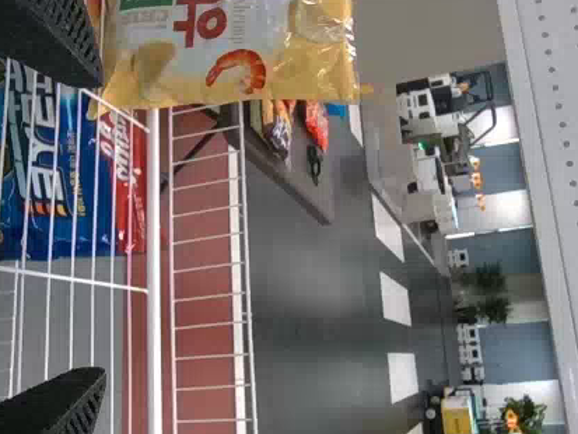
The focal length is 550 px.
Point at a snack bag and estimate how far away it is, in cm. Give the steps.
Position in the image: (228, 11)
Edge pixels: (105, 13), (351, 5)
Apparent span = √((351 - 105)² + (13 - 5)²) = 246 px
Actual span ≈ 21.8 cm
Depth = focal length · actual span / apparent span = 550 · 21.8 / 246 = 48.7 cm
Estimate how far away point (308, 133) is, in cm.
166.6
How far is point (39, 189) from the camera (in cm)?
47.0
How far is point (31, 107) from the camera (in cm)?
46.9
